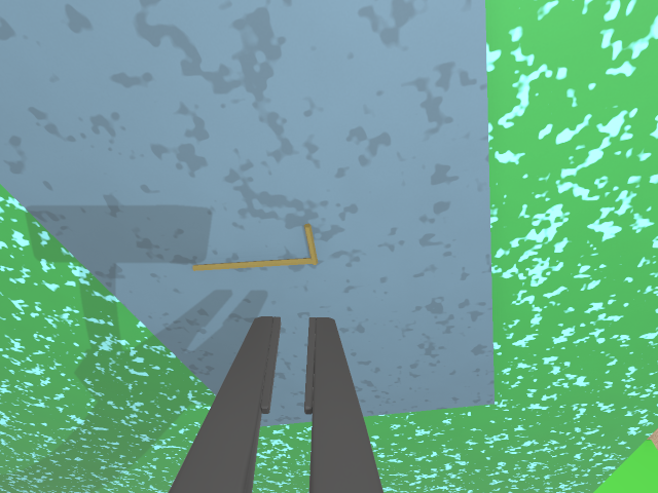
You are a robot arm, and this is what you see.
The hex key @ [268, 262] further away than point [565, 80]? Write 1 for yes and 0 for no. -> 1
What's the camera depth reading for point [282, 112]? -> 0.137 m.
How far away from the viewer does point [589, 223] sit? -> 0.168 m.
What's the depth of point [453, 6] in this frame? -> 0.113 m.
